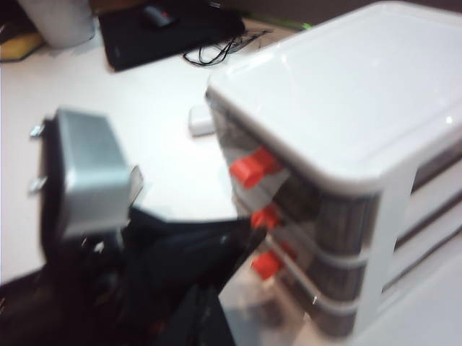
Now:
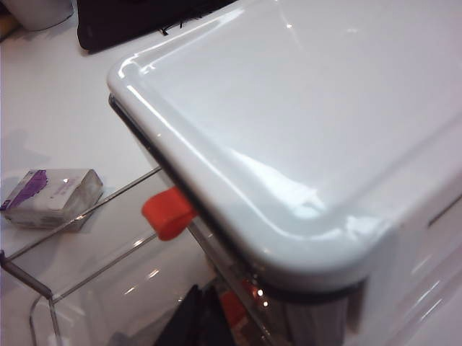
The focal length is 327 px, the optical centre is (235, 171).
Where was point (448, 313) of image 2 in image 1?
[430, 274]
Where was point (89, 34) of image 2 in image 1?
[117, 54]
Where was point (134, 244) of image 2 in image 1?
hidden
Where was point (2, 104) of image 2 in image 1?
[36, 111]
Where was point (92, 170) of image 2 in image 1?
[136, 166]
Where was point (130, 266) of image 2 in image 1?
hidden
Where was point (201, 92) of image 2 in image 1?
[272, 94]
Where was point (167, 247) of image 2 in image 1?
hidden
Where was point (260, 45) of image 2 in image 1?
[306, 67]
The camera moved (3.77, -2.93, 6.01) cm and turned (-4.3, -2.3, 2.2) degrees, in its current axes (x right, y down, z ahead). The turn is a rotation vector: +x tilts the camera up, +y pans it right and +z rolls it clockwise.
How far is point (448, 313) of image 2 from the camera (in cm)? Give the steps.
In image 1: (430, 274)
Lens distortion: small
Corrected for the turn = (430, 274) rotated by (4.3, 2.3, -2.2) degrees = (448, 242)
Shift in y = 242 − 313 = -71 px
Pixels from centre = 242 − 171 = 71 px
Depth = (focal length × move down − pixels from centre × move ahead) / shift = (327 × (-2.93) − 71 × 6.01) / (-71) = (-958.11 − 426.71) / (-71) = -1384.82 / (-71) = 19.5 cm
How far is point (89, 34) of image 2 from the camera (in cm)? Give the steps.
In image 1: (117, 54)
Lens distortion: small
Corrected for the turn = (117, 54) rotated by (4.3, 2.3, -2.2) degrees = (123, 32)
Shift in x = 123 − 89 = 34 px
Pixels from centre = 123 − 235 = -112 px
Depth = (focal length × move right − pixels from centre × move ahead) / shift = (327 × 3.77 − (-112) × 6.01) / 34 = (1232.79 − (-673.12)) / 34 = 1905.91 / 34 = 56.1 cm
